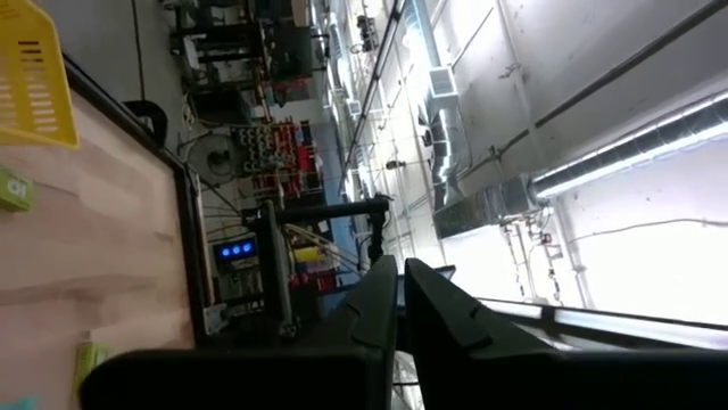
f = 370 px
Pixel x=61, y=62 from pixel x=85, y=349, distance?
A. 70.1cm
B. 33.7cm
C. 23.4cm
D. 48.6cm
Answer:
B
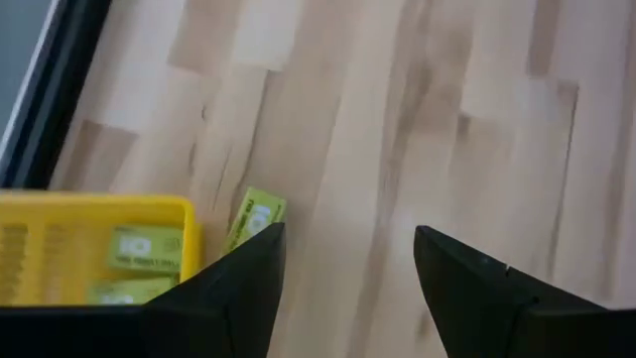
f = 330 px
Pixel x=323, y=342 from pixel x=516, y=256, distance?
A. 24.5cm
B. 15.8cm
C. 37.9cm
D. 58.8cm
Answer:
B
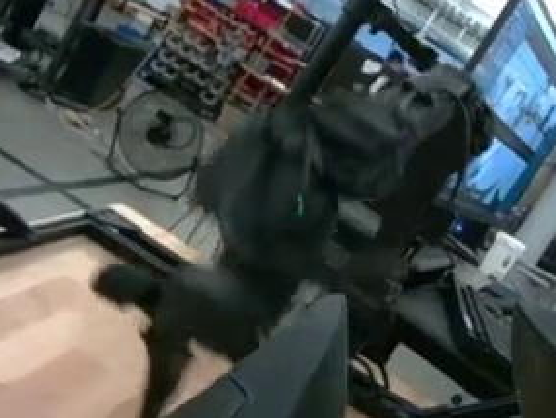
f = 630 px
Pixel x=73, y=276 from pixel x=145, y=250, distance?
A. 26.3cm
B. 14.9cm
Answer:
B
